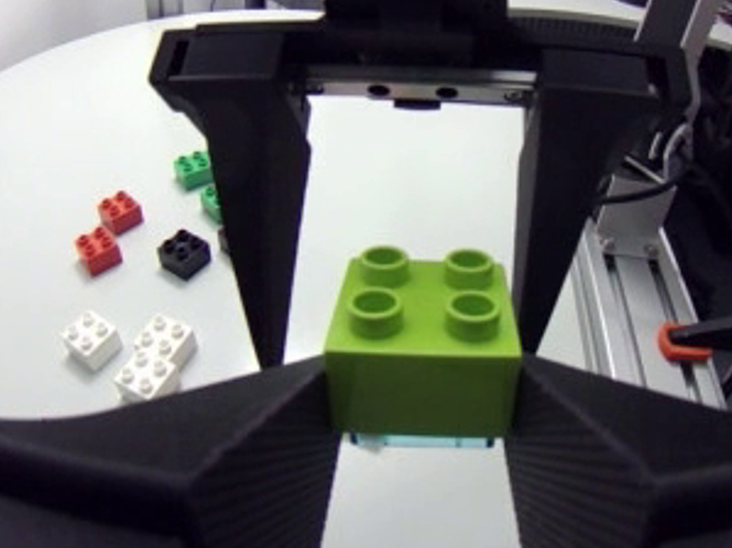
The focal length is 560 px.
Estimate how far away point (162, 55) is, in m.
0.155
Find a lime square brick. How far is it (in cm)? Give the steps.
Position in the image: (424, 333)
Opposite edges: (327, 339), (520, 345)
Apparent size = sqrt((520 - 327)^2 + (345 - 339)^2) = 193 px
Physical size ≈ 3.2 cm
Depth = focal length * physical size / apparent size = 560 * 3.2 / 193 = 9.3 cm
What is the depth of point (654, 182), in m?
0.413
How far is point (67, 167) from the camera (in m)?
0.511
